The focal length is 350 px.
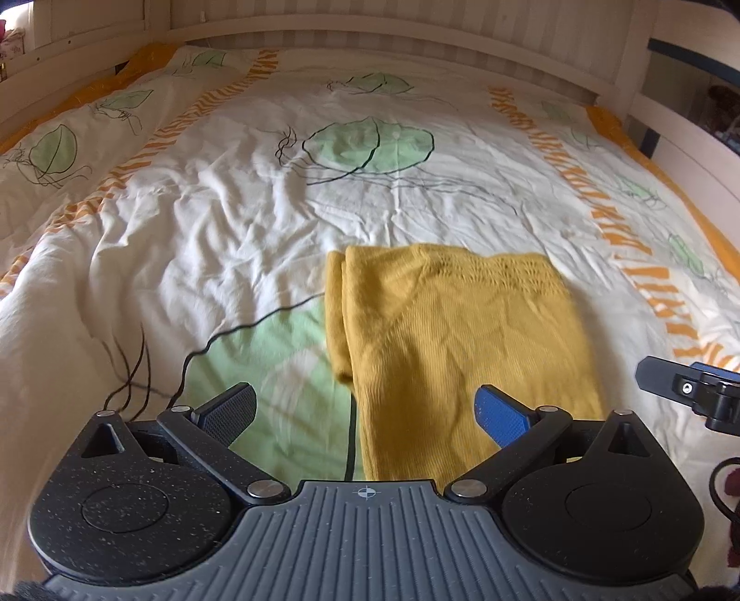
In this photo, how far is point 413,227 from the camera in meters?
0.381

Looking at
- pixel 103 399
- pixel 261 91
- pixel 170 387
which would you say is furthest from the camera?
pixel 261 91

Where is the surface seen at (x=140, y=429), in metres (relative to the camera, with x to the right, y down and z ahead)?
(-0.062, 0.034, 0.076)

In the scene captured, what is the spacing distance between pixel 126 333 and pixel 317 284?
0.568 feet

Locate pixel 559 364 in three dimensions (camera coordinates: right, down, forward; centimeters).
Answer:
(13.4, 3.9, 21.0)

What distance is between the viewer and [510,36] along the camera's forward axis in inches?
35.05

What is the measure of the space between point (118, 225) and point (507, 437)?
0.430 m

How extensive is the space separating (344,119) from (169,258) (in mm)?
502

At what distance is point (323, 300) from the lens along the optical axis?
0.926ft

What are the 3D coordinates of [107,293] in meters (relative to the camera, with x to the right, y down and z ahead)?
(-0.230, -0.013, 0.243)

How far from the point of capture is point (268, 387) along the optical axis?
0.220 meters

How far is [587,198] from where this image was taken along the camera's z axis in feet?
1.669

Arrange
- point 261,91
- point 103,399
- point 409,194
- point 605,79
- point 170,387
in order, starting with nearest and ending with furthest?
point 103,399 → point 170,387 → point 409,194 → point 261,91 → point 605,79

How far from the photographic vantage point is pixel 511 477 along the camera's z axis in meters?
0.062

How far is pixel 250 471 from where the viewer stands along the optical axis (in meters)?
0.064

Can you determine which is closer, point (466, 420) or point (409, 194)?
point (466, 420)

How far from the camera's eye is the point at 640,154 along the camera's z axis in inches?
30.41

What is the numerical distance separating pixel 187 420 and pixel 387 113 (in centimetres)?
76.3

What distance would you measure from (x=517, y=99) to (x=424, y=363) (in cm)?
115.9

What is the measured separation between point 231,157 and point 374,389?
43.7 cm

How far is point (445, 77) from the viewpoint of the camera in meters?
0.965

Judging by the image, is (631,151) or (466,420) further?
(631,151)
